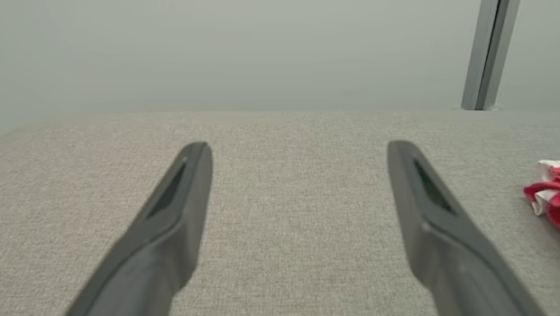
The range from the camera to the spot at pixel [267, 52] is 67.6cm.
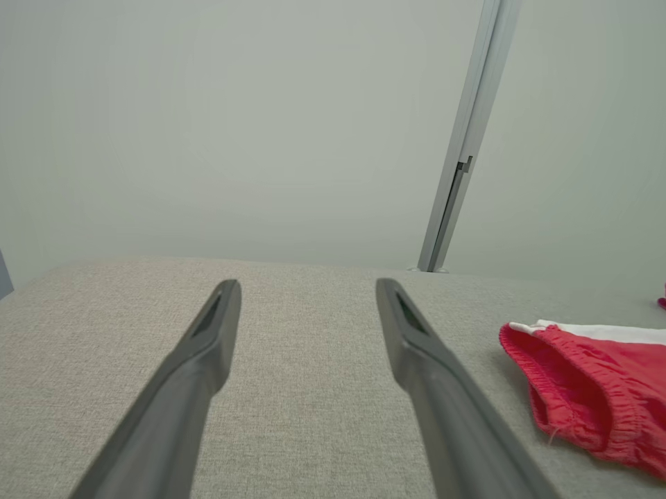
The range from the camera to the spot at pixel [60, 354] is 26.1cm.
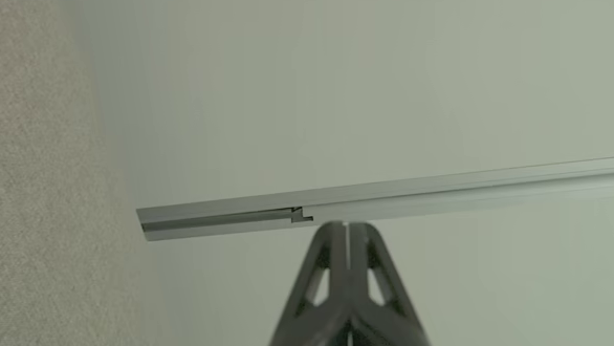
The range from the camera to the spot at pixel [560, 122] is 56.7cm.
